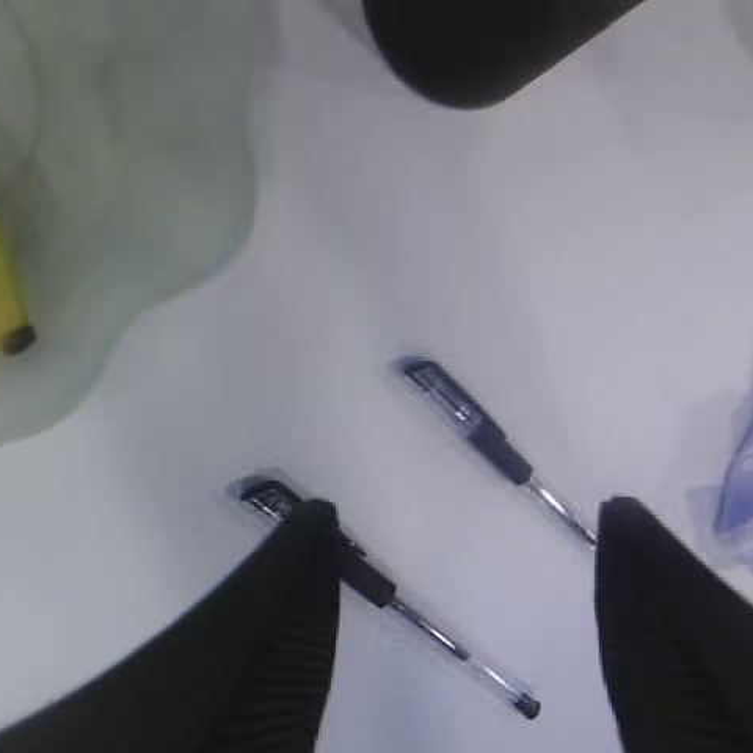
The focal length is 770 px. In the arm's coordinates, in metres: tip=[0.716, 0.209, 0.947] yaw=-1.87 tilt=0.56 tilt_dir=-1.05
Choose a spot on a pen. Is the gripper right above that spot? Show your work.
Pen: pixel (264, 494)
Spot straight below the gripper: (276, 449)
Error right in the picture: about -0.005 m
Error up in the picture: about -0.015 m
Picture right, in the arm's axes = (cos(yaw), sin(yaw)) = (cos(-1.87), sin(-1.87)) = (-0.295, -0.956)
Picture up, in the arm's axes = (-sin(yaw), cos(yaw)) = (0.956, -0.295)
Move = error right * picture right + error up * picture up = -0.005 * (-0.295, -0.956) + (-0.015) * (0.956, -0.295) = (-0.013, 0.009) m
Target = tip + move = (0.716, 0.209) + (-0.013, 0.009) = (0.703, 0.218) m
Distance to move = sqrt((-0.013)^2 + 0.009^2) = 0.016 m
Lined up (within 0.02 m)? 0.016 < 0.02, so yes
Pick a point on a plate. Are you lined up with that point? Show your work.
Plate: pixel (101, 110)
Spot straight below the gripper: (276, 449)
Error right in the picture: about -0.059 m
Error up in the picture: about 0.111 m
Picture right, in the arm's axes = (cos(yaw), sin(yaw)) = (cos(-1.87), sin(-1.87)) = (-0.295, -0.956)
Picture up, in the arm's axes = (-sin(yaw), cos(yaw)) = (0.956, -0.295)
Move = error right * picture right + error up * picture up = -0.059 * (-0.295, -0.956) + 0.111 * (0.956, -0.295) = (0.124, 0.024) m
Target = tip + move = (0.716, 0.209) + (0.124, 0.024) = (0.840, 0.233) m
Distance to move = sqrt(0.124^2 + 0.024^2) = 0.126 m
Lined up (within 0.02 m)? 0.126 >= 0.02, so no
